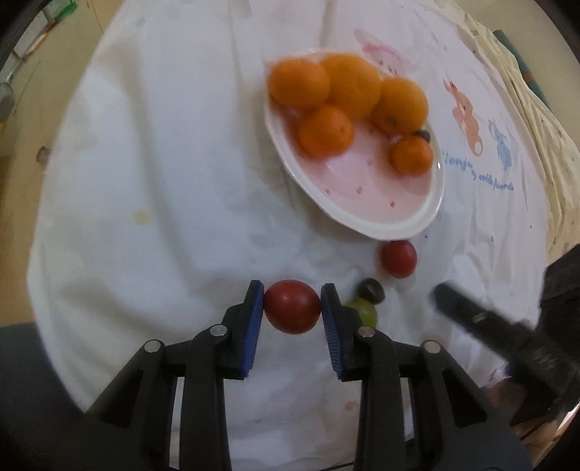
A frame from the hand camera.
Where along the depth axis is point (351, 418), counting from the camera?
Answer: 5.9 in
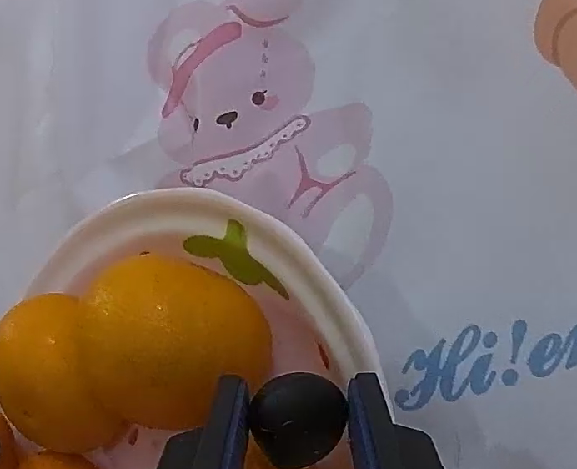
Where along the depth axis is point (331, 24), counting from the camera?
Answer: 7.2 in
